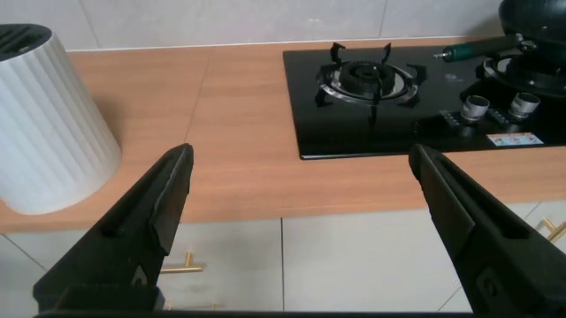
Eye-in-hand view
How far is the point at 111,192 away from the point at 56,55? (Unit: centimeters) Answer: 19.0 cm.
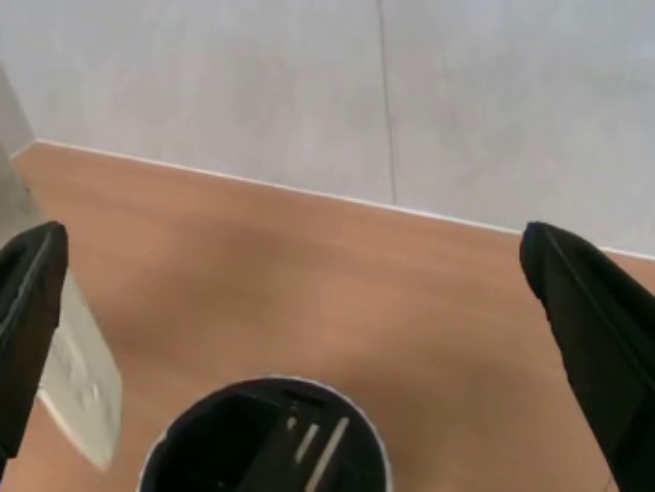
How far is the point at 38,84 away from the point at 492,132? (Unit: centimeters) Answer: 84.2 cm.
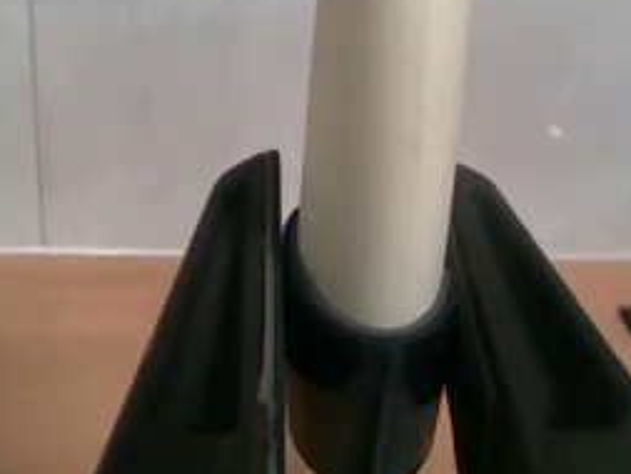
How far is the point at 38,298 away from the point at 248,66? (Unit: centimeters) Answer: 24.9 cm.
